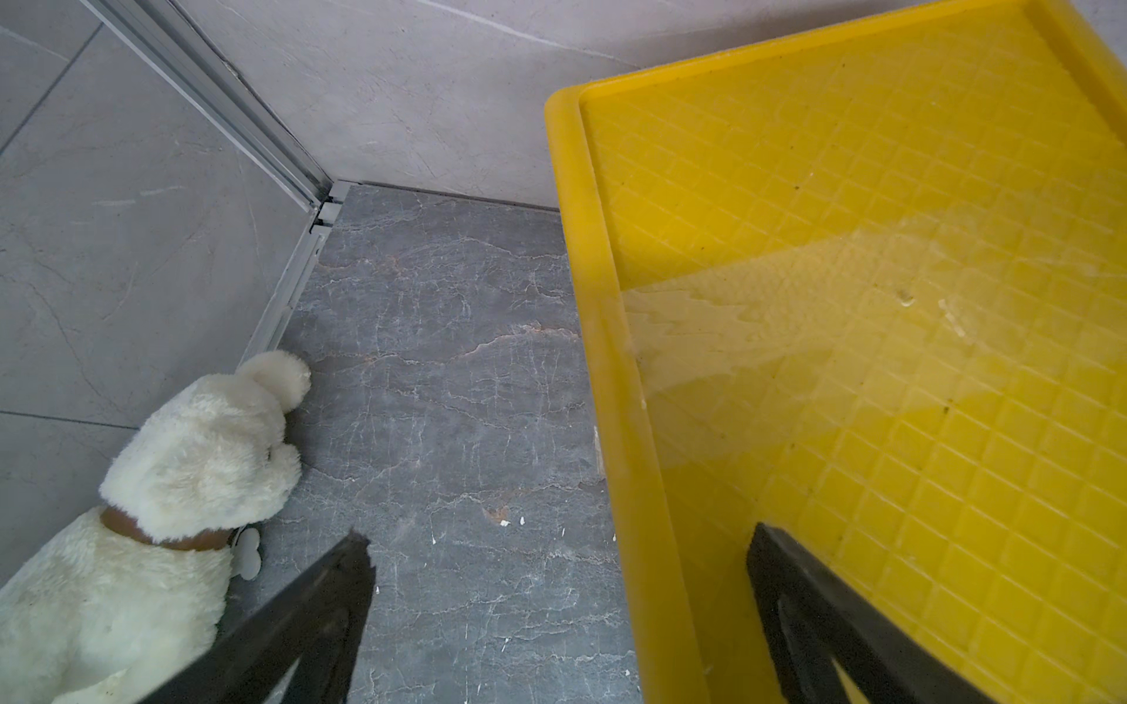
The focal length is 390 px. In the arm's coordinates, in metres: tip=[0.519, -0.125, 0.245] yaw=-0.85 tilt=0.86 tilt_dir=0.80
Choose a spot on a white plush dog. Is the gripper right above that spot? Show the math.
White plush dog: at (194, 463)
Where the gripper would land: (589, 524)
Error right in the image ≈ -0.247 m
Error up in the image ≈ 0.036 m
Image right, in the arm's axes = (cos(yaw), sin(yaw)) = (cos(-0.85), sin(-0.85)) = (0.660, -0.751)
Image up, in the arm's axes = (-sin(yaw), cos(yaw)) = (0.751, 0.660)
Move = error right × image right + error up × image up = -0.247 × (0.660, -0.751) + 0.036 × (0.751, 0.660) = (-0.136, 0.209) m
Goal = tip + move = (0.519, -0.125) + (-0.136, 0.209) = (0.383, 0.084) m
Distance to move = √((-0.136)² + 0.209²) = 0.249 m
Lined up (within 0.02 m)? 0.249 ≥ 0.02, so no
